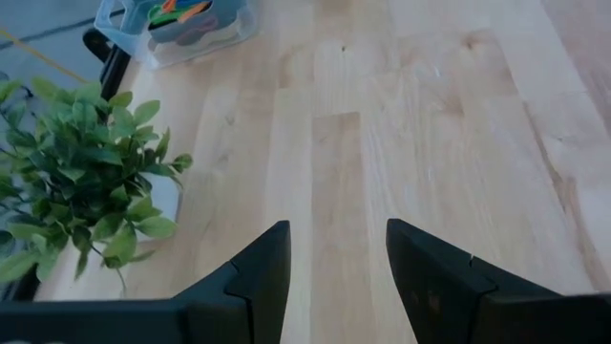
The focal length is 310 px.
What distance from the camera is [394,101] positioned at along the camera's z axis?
29.9 cm

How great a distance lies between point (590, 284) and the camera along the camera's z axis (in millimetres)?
194

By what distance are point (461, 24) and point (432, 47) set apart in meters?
0.04

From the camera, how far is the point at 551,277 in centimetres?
20.1

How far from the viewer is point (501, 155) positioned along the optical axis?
0.25 m

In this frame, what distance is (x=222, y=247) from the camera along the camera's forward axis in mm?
281

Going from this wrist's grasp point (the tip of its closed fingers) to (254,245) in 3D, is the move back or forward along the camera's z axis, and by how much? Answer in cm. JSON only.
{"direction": "back", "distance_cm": 2.5}

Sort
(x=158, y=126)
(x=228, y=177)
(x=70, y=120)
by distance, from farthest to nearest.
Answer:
1. (x=158, y=126)
2. (x=228, y=177)
3. (x=70, y=120)

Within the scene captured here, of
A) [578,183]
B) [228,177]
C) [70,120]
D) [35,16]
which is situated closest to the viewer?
[70,120]

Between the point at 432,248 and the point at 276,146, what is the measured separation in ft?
0.82

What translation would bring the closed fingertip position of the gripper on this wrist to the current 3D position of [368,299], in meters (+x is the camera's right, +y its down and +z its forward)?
(0.034, 0.072, 0.118)

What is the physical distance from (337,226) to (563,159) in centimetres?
18.0

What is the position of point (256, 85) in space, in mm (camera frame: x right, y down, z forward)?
(-61, -106, 365)

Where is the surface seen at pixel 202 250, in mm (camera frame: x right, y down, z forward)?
(-97, 70, 285)

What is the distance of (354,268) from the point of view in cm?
24.0

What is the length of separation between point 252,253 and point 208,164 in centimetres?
27.1

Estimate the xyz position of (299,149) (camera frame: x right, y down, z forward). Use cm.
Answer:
(-0.9, -2.5, 30.6)

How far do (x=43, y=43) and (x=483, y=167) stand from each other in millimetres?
3414

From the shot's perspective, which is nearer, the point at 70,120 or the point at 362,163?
the point at 70,120

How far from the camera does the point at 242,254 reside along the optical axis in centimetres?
7.8

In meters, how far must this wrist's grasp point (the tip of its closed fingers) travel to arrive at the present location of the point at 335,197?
0.16

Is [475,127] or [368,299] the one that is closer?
[368,299]

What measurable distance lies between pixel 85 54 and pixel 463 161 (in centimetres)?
280.0

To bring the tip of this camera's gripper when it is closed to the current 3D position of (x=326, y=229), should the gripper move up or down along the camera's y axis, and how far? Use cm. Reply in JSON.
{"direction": "down", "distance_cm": 2.7}

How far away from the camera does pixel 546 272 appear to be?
0.20m

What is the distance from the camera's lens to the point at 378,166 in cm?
27.3

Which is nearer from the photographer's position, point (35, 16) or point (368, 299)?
point (368, 299)
